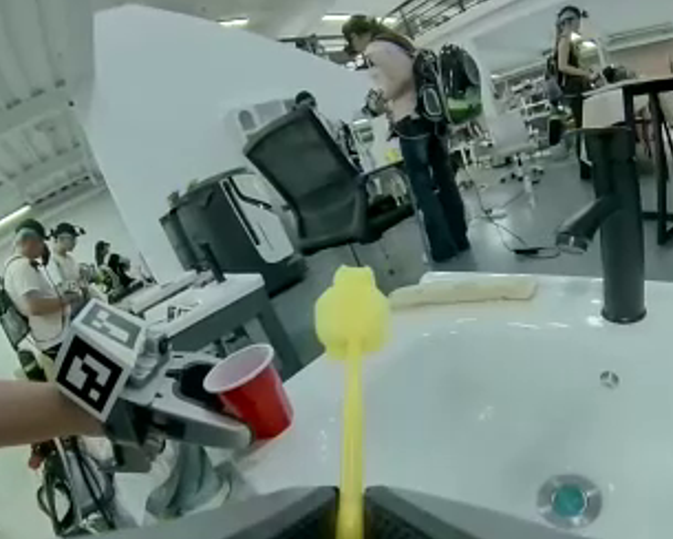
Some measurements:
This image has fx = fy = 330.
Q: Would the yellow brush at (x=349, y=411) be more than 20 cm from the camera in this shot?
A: No
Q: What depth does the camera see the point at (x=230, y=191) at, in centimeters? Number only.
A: 260.7
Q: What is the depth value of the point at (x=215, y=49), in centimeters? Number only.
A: 368.5
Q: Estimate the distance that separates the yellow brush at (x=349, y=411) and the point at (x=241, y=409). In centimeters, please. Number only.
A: 22.0
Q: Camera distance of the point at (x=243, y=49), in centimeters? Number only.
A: 393.7
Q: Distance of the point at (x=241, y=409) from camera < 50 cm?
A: Yes
